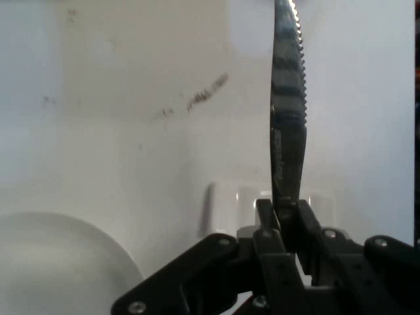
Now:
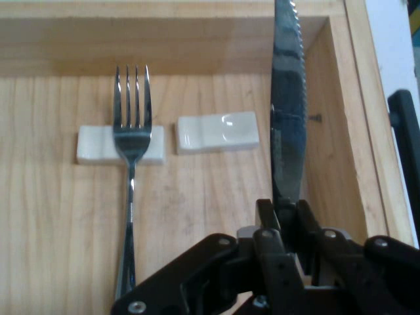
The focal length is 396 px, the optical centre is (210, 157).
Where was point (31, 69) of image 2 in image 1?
out of view
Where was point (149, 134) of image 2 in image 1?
out of view
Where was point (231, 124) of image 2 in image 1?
out of view
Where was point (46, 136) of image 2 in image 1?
out of view
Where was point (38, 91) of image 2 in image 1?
out of view
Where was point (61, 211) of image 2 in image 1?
out of view
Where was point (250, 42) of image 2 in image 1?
out of view
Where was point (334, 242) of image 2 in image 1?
on the gripper
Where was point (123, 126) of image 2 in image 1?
out of view
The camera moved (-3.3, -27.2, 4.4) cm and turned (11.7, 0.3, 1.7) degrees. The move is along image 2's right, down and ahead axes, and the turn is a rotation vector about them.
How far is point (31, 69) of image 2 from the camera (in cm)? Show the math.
Same point in image 1: out of view, so can't triangulate
Depth ~ 38.0 cm
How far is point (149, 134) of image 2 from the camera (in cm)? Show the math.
Same point in image 1: out of view, so can't triangulate
Depth ~ 35.5 cm
